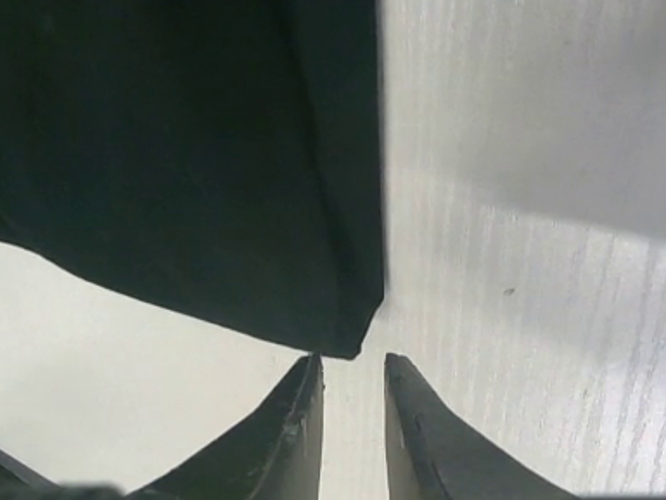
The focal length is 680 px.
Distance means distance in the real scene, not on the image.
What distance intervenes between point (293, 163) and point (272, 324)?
62 millimetres

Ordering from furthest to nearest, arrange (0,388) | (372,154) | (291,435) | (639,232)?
(0,388)
(372,154)
(639,232)
(291,435)

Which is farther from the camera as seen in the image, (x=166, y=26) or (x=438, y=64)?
(x=166, y=26)

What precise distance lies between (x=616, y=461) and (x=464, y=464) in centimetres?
13.1

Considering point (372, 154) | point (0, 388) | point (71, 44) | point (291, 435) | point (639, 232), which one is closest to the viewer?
point (291, 435)

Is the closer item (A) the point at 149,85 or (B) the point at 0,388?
(A) the point at 149,85

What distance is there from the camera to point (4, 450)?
0.489 metres

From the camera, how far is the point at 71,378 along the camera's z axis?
372 millimetres

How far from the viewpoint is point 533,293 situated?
183 millimetres

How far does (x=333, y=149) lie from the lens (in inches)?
7.61

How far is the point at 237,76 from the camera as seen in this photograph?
0.195 m

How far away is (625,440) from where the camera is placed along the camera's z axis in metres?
0.188

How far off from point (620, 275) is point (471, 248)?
0.040m

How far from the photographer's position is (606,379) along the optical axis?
18.2 cm

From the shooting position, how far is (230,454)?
90 mm

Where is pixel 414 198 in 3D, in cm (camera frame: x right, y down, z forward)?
(2.3, -1.4, 19.0)

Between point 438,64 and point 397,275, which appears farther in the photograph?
point 397,275

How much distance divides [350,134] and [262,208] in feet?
0.131

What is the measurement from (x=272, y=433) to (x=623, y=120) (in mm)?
107

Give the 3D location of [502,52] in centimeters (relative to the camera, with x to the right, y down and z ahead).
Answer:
(4.0, -4.6, 15.9)

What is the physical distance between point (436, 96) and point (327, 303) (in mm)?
77

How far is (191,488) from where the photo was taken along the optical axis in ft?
0.254

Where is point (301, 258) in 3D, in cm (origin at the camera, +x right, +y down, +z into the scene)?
(-1.0, 0.3, 21.3)
